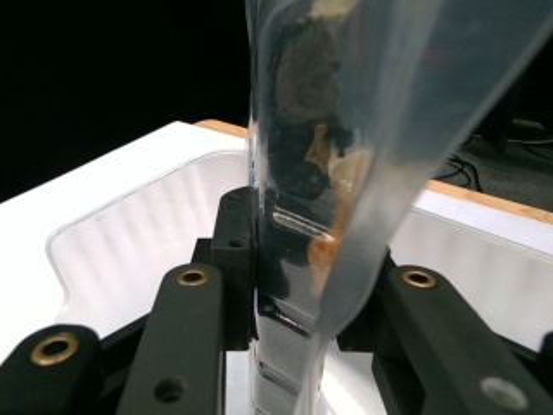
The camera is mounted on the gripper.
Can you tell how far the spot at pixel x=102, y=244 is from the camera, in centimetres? 20.4 centimetres
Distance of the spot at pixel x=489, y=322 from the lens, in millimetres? 166 millimetres
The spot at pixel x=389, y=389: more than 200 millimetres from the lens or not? no
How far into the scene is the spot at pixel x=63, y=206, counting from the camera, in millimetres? 389 millimetres
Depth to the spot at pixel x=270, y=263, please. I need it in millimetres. 82 millimetres
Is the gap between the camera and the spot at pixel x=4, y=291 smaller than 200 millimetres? no
